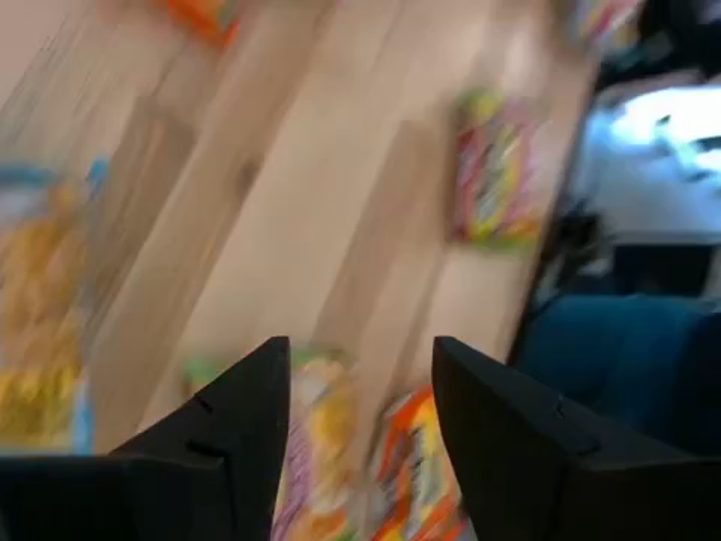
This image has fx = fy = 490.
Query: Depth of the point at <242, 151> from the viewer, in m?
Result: ~0.295 meters
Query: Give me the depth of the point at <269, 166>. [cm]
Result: ~30.8 centimeters
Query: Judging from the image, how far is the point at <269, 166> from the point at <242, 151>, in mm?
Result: ~20 millimeters
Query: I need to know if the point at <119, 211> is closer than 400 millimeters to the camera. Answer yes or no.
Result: yes
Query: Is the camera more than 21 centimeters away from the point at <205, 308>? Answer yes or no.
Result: yes
